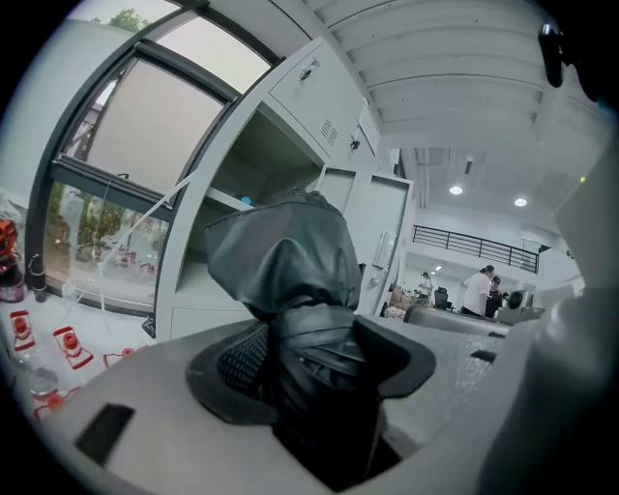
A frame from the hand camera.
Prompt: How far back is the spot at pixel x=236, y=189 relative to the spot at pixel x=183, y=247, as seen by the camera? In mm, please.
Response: 401 mm.

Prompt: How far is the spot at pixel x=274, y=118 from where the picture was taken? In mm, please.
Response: The camera is 271 mm from the spot at pixel x=274, y=118.

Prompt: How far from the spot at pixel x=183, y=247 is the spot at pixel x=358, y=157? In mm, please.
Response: It comes to 646 mm.

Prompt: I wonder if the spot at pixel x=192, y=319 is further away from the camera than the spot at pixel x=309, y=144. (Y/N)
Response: N

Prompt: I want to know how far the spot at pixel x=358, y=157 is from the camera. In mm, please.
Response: That's 531 mm.

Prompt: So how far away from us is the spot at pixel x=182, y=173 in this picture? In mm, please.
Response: The spot at pixel x=182, y=173 sits about 635 mm away.

